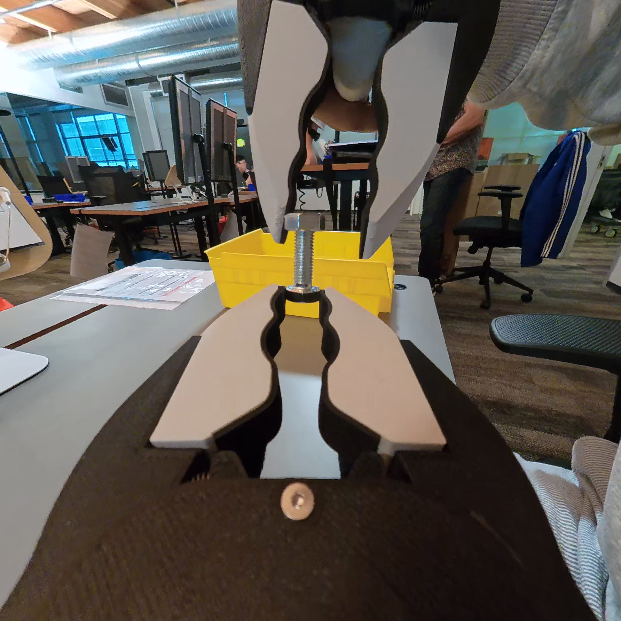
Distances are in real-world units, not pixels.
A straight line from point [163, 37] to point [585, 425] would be 637.6cm long.
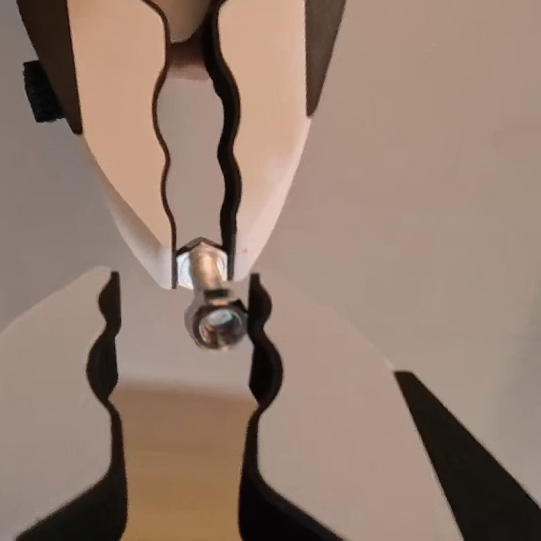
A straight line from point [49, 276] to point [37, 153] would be 7.4cm long.
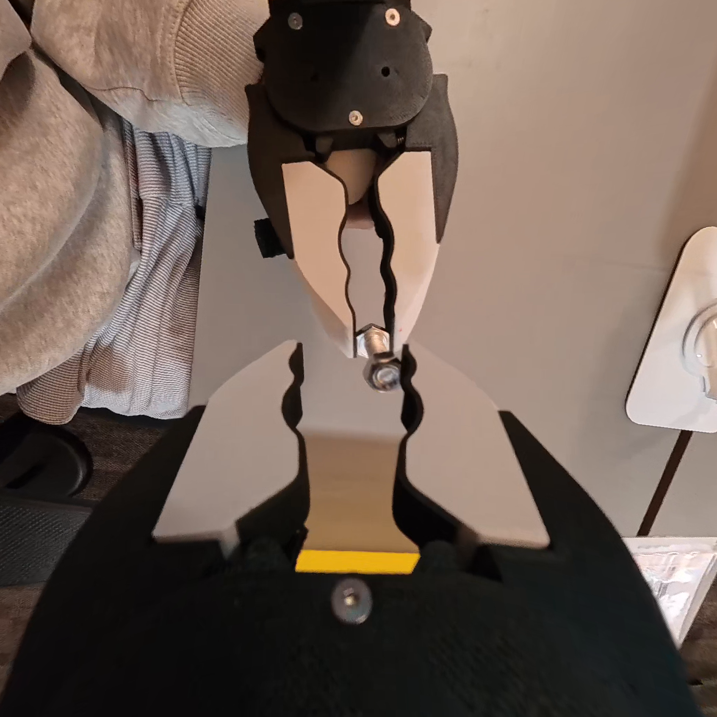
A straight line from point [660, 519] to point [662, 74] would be 51.9cm long.
